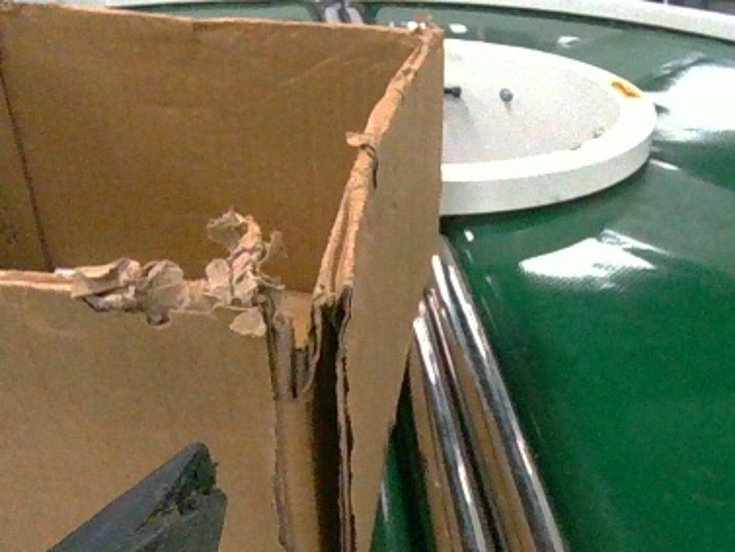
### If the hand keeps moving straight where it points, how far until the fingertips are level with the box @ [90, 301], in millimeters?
76 millimeters.

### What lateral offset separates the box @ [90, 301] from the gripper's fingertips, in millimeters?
Roughly 98 millimeters left for the box @ [90, 301].

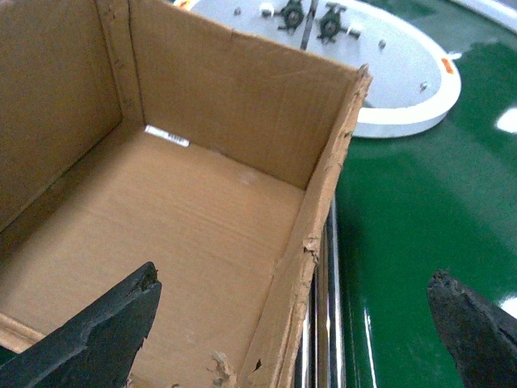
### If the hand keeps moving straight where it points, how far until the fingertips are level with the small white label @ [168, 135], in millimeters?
386 millimeters.

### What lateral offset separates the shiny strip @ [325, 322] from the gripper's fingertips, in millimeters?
Roughly 56 millimeters right for the shiny strip @ [325, 322].

